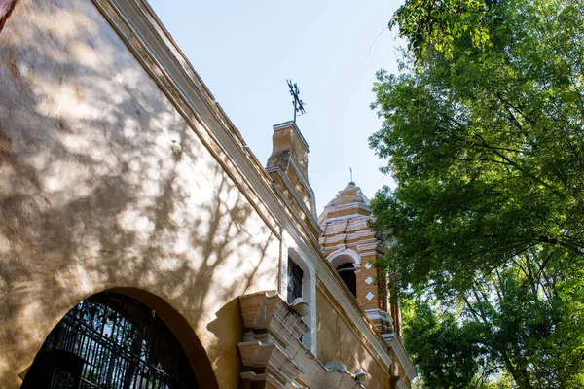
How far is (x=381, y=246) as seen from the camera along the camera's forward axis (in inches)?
574

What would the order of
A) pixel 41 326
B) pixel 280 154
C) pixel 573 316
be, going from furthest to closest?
1. pixel 573 316
2. pixel 280 154
3. pixel 41 326

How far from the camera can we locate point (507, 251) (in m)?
9.37

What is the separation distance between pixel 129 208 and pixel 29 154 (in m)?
1.14

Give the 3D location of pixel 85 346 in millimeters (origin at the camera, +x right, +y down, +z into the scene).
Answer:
(-1625, 1196, 4668)

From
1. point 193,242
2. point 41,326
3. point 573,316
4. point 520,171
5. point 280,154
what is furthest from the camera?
point 573,316

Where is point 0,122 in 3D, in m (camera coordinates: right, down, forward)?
(-1.92, -0.48, 3.92)

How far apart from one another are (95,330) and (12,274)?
1213 millimetres

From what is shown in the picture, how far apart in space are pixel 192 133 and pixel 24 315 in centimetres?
307

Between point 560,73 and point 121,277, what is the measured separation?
7151 millimetres

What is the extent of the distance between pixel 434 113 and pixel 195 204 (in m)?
5.06

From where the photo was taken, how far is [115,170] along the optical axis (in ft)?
16.4

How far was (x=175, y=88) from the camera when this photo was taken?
6.28 m

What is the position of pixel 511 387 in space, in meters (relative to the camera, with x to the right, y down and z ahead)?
(6.45, 5.68, 17.47)

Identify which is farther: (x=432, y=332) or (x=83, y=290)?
(x=432, y=332)

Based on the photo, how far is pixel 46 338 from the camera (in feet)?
13.8

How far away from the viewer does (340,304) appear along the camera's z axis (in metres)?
10.6

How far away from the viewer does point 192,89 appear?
21.7 ft

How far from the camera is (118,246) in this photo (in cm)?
487

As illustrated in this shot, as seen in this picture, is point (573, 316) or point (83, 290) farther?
point (573, 316)

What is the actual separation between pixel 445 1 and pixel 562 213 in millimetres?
3485

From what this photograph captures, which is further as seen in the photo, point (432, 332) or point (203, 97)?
point (432, 332)

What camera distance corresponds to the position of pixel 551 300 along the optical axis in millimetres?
14312
